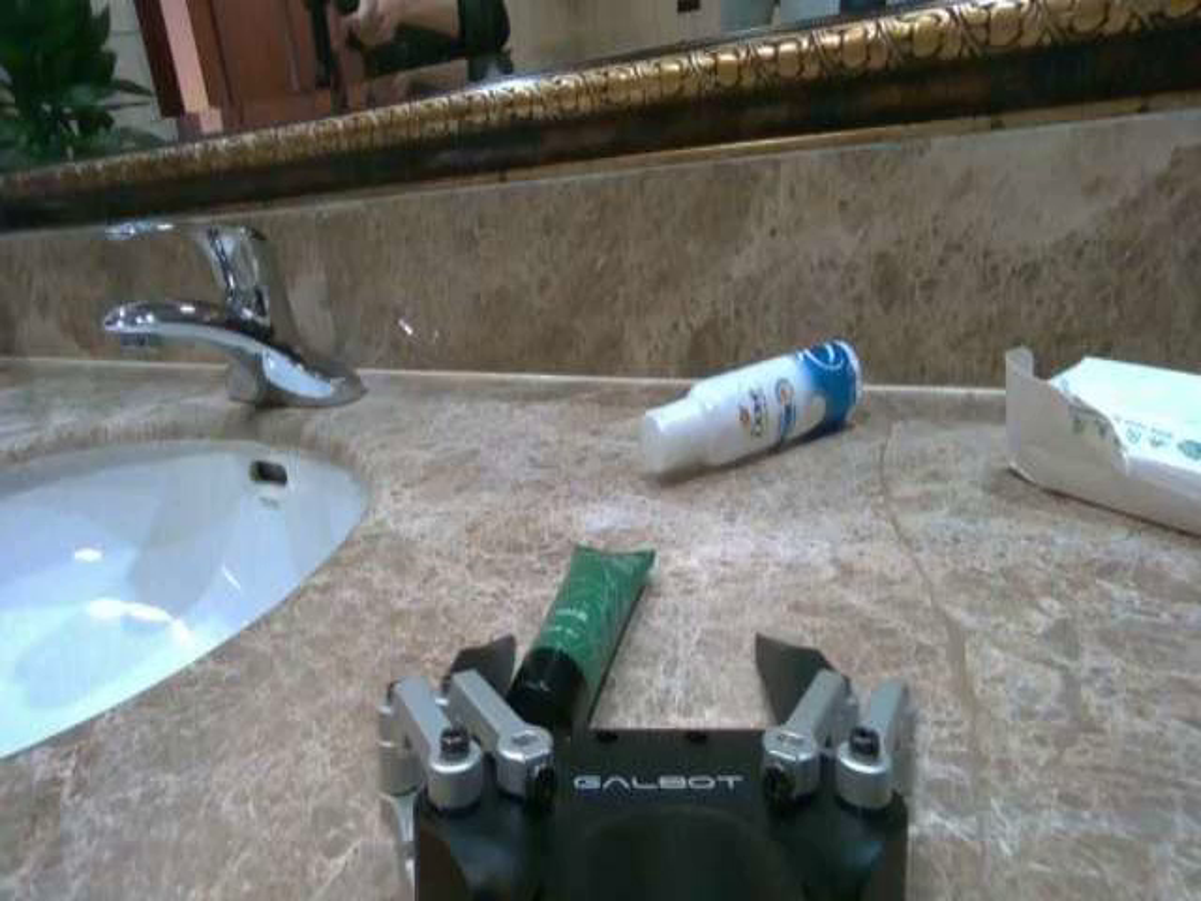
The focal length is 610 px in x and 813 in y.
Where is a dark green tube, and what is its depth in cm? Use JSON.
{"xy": [584, 612], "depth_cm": 21.8}
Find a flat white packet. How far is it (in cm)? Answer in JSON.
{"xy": [1115, 440], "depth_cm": 26.3}
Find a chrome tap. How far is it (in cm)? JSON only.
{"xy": [224, 338], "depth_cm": 49.3}
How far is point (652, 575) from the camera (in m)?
0.273
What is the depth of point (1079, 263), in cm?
36.5
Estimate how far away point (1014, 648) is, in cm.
21.5
